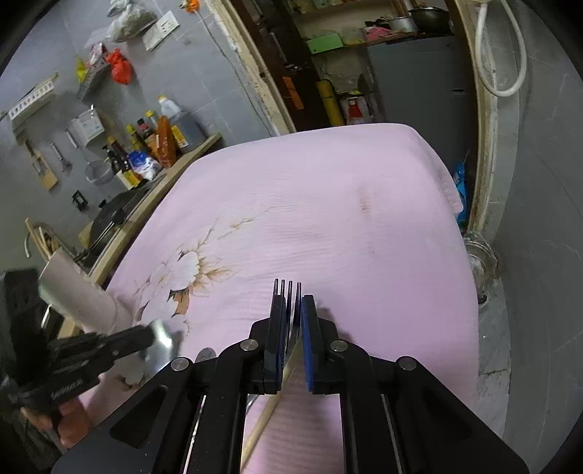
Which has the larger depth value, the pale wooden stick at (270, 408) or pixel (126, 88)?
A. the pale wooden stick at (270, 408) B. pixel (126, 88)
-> B. pixel (126, 88)
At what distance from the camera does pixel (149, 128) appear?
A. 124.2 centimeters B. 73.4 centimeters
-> B. 73.4 centimeters
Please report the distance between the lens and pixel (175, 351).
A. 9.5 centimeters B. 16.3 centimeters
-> B. 16.3 centimeters
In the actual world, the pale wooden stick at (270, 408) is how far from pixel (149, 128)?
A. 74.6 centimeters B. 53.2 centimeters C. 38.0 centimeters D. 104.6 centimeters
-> D. 104.6 centimeters
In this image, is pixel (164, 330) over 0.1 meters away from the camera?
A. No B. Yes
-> B. Yes
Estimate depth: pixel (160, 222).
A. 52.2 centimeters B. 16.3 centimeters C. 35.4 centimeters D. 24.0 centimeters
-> C. 35.4 centimeters
